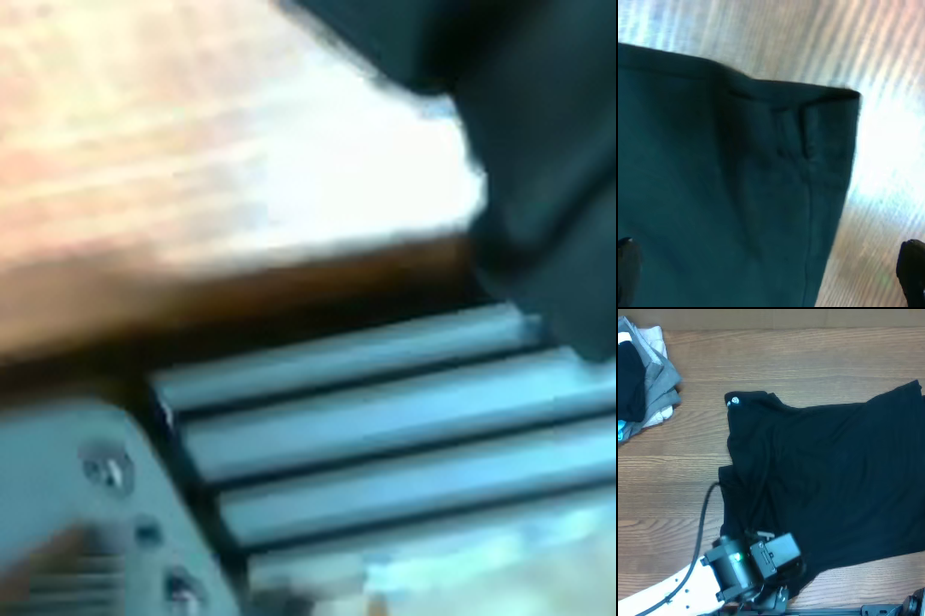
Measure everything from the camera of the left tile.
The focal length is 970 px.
depth at the point at column 596, row 361 = 18.5 cm
d(the point at column 25, row 114, the point at column 596, row 361) = 11.6 cm
the point at column 566, row 328 observed depth = 18.1 cm
the point at column 355, row 427 depth value = 20.4 cm
depth to the point at column 25, row 114 = 19.3 cm
the point at column 111, row 387 observed depth = 21.1 cm
the point at column 387, row 302 depth value = 19.8 cm
